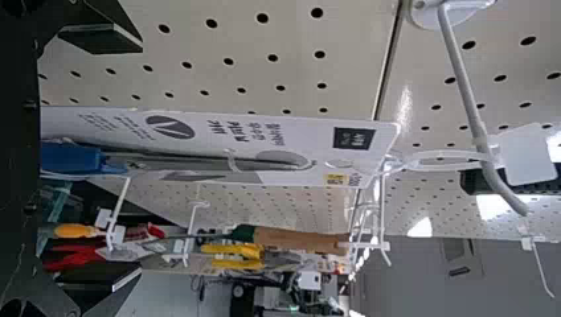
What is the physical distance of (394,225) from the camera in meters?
0.517

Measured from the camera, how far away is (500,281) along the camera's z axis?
2.060 metres

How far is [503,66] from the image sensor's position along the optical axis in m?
0.170

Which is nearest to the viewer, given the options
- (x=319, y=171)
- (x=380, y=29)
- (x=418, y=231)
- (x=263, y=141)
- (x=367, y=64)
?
(x=263, y=141)

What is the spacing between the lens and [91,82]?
0.691 ft

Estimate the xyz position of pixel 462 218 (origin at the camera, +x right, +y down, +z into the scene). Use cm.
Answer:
(28.8, 9.7, 45.1)

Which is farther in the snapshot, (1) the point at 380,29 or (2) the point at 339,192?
(2) the point at 339,192

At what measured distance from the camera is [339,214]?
1.595 ft

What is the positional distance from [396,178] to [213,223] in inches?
16.25

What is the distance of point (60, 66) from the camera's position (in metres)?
0.198

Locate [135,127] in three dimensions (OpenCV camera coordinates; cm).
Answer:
(-5.3, -1.1, 10.4)

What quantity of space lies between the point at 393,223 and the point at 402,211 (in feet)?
0.247

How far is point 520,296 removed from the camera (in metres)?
1.920

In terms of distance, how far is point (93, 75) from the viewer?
0.204m

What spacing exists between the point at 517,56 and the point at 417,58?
0.055m

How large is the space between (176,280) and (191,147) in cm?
301.3

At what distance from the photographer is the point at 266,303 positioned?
11.686 feet

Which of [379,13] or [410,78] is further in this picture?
[410,78]

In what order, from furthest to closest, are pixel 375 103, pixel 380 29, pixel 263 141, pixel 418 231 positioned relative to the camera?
pixel 418 231 > pixel 375 103 > pixel 380 29 > pixel 263 141

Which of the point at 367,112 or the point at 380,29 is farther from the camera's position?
the point at 367,112

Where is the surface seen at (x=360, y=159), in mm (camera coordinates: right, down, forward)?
(30, 1, 107)

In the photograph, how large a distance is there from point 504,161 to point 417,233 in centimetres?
51.5

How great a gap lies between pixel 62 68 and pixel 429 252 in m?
3.201
